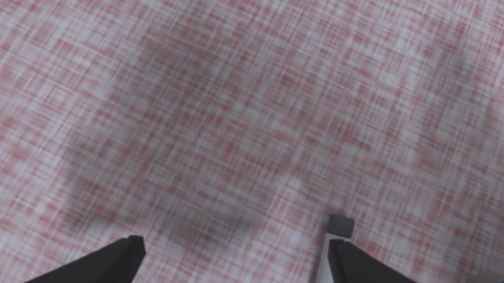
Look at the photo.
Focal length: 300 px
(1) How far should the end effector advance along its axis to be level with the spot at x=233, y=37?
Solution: Around 0.077 m to go.
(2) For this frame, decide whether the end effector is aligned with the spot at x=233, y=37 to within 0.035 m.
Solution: No.
